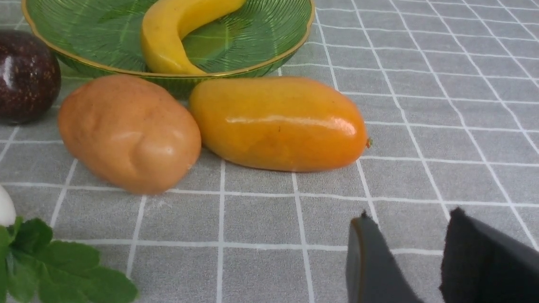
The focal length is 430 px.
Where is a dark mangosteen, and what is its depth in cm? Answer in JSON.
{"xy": [9, 75], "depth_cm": 27.9}
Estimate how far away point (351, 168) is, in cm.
30.3
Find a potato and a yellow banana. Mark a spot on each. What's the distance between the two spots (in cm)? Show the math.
Potato: at (130, 132), depth ≈ 23.6 cm
Yellow banana: at (182, 18), depth ≈ 38.1 cm
Gap in the image plane ≈ 10.5 cm
Depth gap = 38.1 − 23.6 = 14.5 cm
Straight-line distance = √(gap in the image plane² + depth gap²) = √(10.5² + 14.5²) = 17.9 cm
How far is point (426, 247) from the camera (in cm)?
25.8
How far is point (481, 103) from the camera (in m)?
0.37
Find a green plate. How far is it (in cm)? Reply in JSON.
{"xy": [73, 4], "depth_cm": 41.3}
